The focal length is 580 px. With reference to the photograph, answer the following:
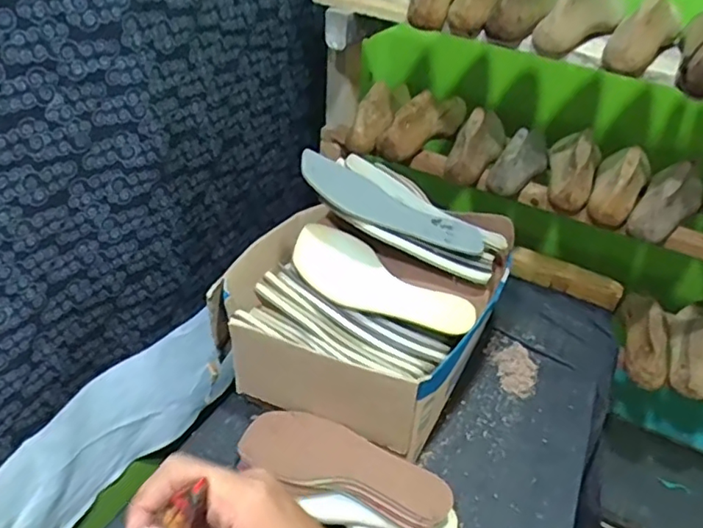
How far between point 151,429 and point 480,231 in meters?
0.63

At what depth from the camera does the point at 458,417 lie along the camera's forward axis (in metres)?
0.79

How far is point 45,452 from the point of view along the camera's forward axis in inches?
31.46

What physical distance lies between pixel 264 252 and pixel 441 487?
0.38m

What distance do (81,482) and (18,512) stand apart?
11.7 centimetres

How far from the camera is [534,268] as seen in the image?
1.07 metres

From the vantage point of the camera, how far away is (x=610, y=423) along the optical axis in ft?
3.64

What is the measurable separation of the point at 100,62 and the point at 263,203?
0.44m

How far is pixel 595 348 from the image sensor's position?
2.985 ft

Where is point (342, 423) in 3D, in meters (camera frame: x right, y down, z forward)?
(-0.011, 0.189, 0.685)

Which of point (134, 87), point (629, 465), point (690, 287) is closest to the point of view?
point (134, 87)

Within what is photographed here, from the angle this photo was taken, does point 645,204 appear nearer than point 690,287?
Yes

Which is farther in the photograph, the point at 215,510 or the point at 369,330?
the point at 369,330

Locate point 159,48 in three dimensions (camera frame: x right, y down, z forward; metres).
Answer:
(-0.235, -0.263, 0.723)

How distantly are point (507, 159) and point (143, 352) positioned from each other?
623 millimetres

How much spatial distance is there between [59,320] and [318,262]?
1.123 ft

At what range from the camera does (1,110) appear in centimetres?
59.0

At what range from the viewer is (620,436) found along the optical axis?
1070 mm

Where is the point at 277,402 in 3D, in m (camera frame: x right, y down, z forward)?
(-0.091, 0.171, 0.716)

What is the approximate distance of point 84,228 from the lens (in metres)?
0.73

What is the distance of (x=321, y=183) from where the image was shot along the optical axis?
69.5cm

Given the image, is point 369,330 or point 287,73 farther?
point 287,73

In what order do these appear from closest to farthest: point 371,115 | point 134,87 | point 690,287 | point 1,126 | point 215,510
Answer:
point 215,510
point 1,126
point 134,87
point 371,115
point 690,287
